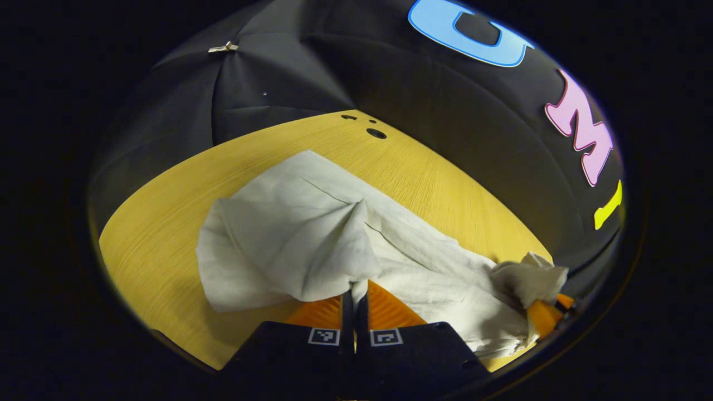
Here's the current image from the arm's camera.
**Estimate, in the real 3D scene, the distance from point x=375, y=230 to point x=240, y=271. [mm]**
Approx. 133 millimeters

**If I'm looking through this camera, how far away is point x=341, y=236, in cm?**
Approx. 14.6 centimeters

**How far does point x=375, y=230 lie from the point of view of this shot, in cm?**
Approx. 18.0 centimeters

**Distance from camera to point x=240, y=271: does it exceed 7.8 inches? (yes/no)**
No

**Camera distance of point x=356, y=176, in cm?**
Approx. 22.2 centimeters

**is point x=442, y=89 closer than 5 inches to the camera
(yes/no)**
No

